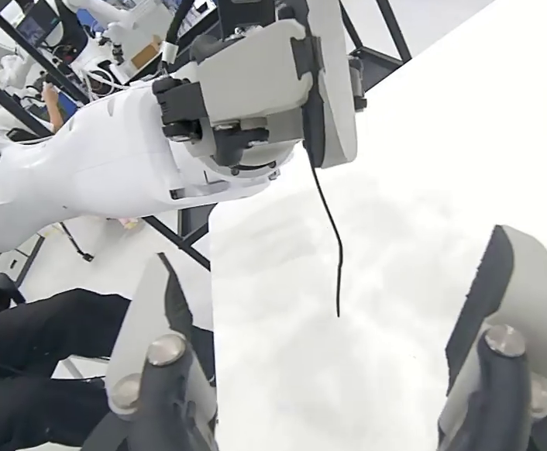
| distance between the surface at x=379, y=294 and the surface at x=421, y=211 | 8.9cm |
| sensor-to-surface at x=421, y=211 distance | 33.0cm |
| farther item, the surface at x=500, y=302 vs the surface at x=225, y=335 | the surface at x=225, y=335 |
| nearest pick (the surface at x=379, y=294, the surface at x=300, y=229) | the surface at x=379, y=294 |
| the surface at x=300, y=229 → the surface at x=504, y=15 length | 39.1cm |
| the surface at x=218, y=325 distance from viewpoint | 40.1cm |
| the surface at x=504, y=15 range from camera | 43.8cm |
